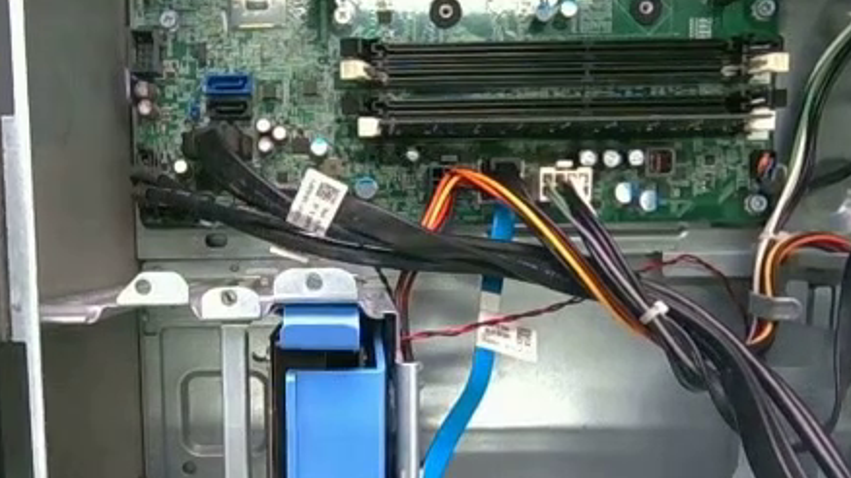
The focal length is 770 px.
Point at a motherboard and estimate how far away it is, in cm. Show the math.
Location: (399, 8)
Edge pixels: (131, 32), (778, 32)
Size in pixels = 778 - 131 = 647 px
Physical size: about 24.3 cm
Depth = focal length * physical size / size in pixels = 770 * 24.3 / 647 = 28.9 cm
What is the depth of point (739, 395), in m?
0.23
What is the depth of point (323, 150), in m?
0.29
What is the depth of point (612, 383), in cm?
32.1
